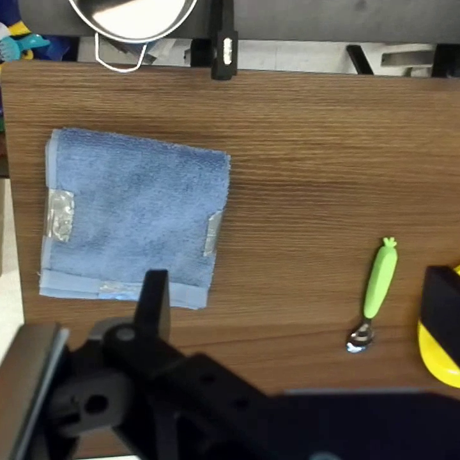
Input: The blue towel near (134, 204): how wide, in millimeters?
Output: 159 mm
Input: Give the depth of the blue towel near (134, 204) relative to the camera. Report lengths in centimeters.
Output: 41.9 cm
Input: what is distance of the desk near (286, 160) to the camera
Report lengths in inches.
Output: 18.1 in
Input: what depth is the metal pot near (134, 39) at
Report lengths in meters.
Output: 0.369 m
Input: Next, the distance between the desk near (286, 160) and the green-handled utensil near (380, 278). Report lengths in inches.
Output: 6.4 in
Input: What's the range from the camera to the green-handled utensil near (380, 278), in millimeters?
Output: 496 mm
